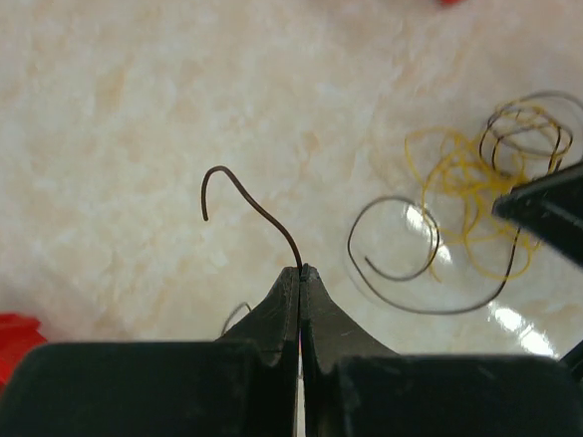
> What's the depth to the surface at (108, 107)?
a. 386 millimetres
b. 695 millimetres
a
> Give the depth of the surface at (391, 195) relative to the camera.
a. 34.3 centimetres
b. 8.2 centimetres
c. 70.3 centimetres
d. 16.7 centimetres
a
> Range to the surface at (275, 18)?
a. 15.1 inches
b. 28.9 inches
a
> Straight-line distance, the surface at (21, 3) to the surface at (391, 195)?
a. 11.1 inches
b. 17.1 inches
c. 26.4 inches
b
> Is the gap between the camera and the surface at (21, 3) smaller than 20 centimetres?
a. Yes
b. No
b
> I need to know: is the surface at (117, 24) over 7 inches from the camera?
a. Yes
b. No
a
